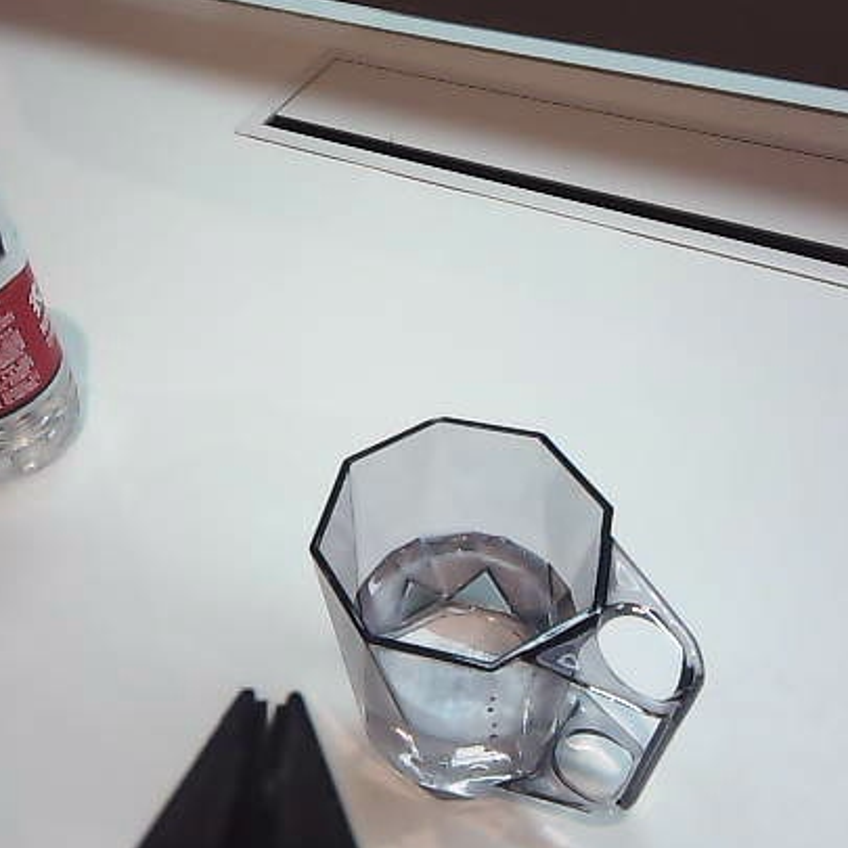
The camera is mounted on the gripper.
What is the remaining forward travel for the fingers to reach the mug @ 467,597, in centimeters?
That'd be 18.2 cm.
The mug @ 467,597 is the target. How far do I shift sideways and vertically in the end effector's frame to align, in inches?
Move 1.6 in right and 6.5 in down.
